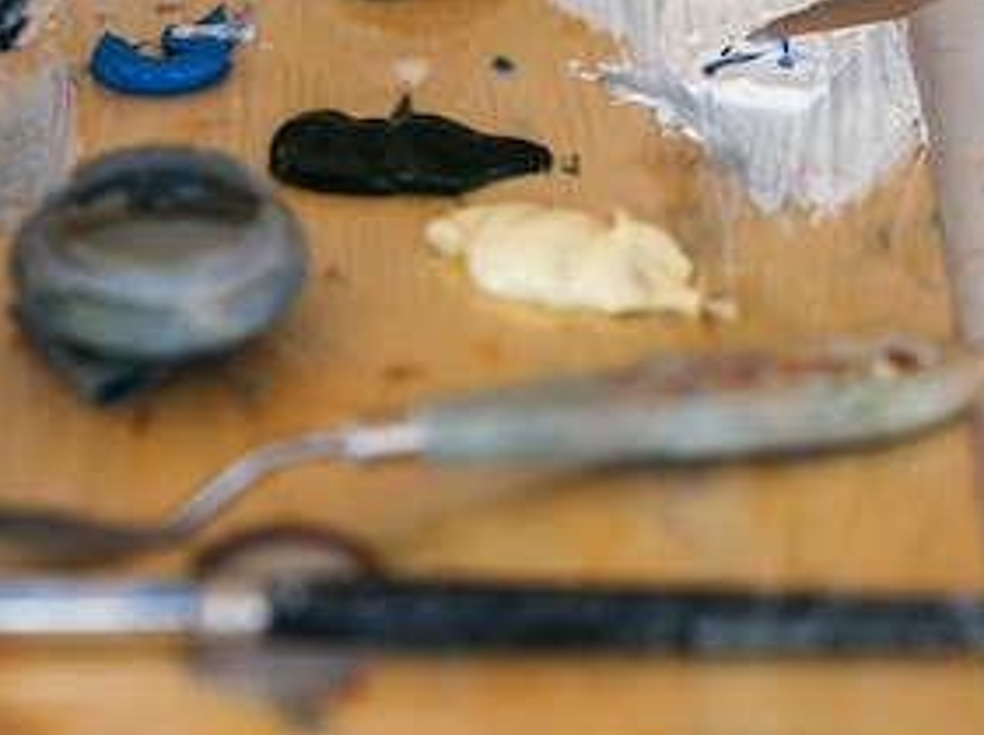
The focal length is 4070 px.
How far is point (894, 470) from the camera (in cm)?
68.7
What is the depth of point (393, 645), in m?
0.642
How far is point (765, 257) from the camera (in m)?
0.731
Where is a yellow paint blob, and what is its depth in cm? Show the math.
Position in the image: (569, 257)
Opposite edges: (425, 232), (698, 285)
Size in the image = sqrt((698 - 425)^2 + (285 - 232)^2) = 278 px
Physical size: about 4.9 cm
Distance = focal length * physical size / size in the image = 4070 * 4.9 / 278 = 71.7 cm
